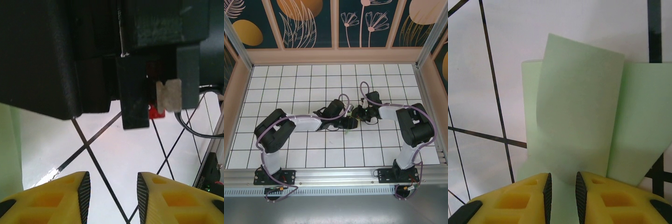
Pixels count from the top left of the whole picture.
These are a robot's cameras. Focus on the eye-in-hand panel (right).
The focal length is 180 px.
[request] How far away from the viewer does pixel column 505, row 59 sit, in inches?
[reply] 4.4 in
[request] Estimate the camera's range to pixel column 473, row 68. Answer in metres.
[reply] 0.140 m
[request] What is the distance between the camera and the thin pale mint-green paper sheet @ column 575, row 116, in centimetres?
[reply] 8.5 cm
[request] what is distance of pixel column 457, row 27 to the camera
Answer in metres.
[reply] 0.143 m
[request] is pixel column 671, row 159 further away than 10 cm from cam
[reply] no
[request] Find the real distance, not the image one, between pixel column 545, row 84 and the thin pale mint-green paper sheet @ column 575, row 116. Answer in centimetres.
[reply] 2.3 cm
